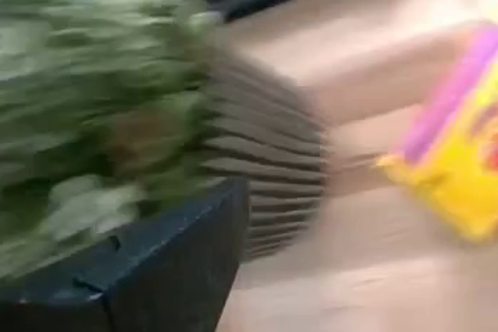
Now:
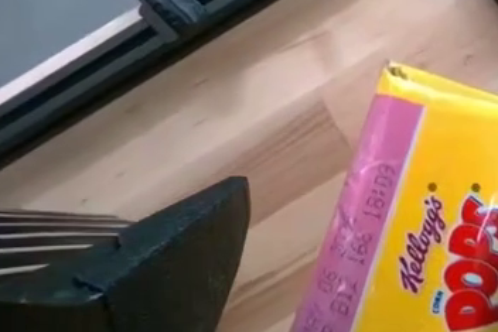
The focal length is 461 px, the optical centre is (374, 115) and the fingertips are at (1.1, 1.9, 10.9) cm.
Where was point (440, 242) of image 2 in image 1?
out of view
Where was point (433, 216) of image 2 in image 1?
out of view
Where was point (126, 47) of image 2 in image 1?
out of view
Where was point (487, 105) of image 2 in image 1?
out of view
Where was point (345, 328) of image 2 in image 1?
[425, 149]
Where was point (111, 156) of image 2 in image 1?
[289, 38]
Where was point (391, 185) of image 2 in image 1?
[477, 77]
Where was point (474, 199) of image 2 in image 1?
out of view
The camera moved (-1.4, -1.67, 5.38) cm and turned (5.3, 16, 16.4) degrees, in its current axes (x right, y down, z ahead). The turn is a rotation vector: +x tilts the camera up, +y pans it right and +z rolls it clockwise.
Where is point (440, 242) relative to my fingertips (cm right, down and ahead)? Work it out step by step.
Same point in image 1: out of view, so can't triangulate
Depth ~ 9.0 cm
Right of the camera = (x - centre x) * depth / focal length = (440 - 374) * 9.0 / 461 = 1.3 cm
Down from the camera = (y - centre y) * depth / focal length = (242 - 115) * 9.0 / 461 = 2.5 cm
Offset = (right, down, depth) - fingertips = (1.3, 2.5, 9.0) - (1.1, 1.9, 10.9) = (0.2, 0.6, -1.9) cm
Is that point where the fingertips would close? yes
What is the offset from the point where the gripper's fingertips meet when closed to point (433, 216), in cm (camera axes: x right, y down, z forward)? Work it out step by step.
Same point in image 1: out of view, so can't triangulate
Depth ~ 9.1 cm
Right of the camera = (x - centre x) * depth / focal length = (433 - 374) * 9.1 / 461 = 1.2 cm
Down from the camera = (y - centre y) * depth / focal length = (216 - 115) * 9.1 / 461 = 2.0 cm
Offset = (right, down, depth) - fingertips = (1.2, 2.0, 9.1) - (1.1, 1.9, 10.9) = (0.1, 0.1, -1.8) cm
Is that point where the fingertips would close? yes
